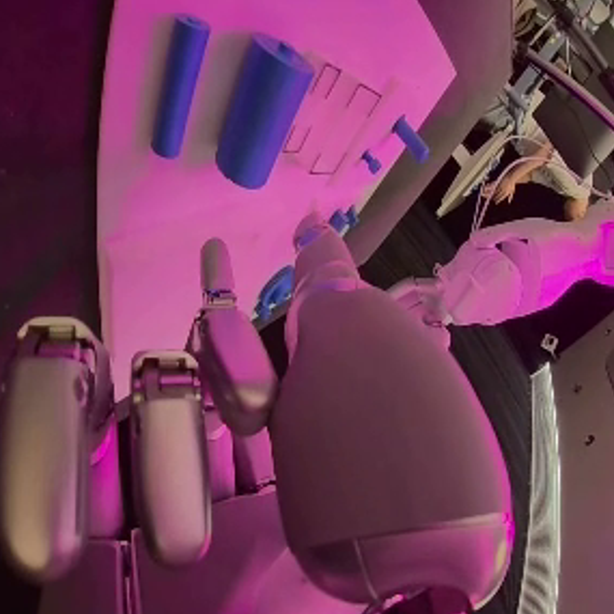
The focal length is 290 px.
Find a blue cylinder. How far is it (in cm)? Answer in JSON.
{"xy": [274, 80], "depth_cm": 10.9}
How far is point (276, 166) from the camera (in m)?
0.20
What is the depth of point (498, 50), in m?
0.31
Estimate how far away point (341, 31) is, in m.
0.14
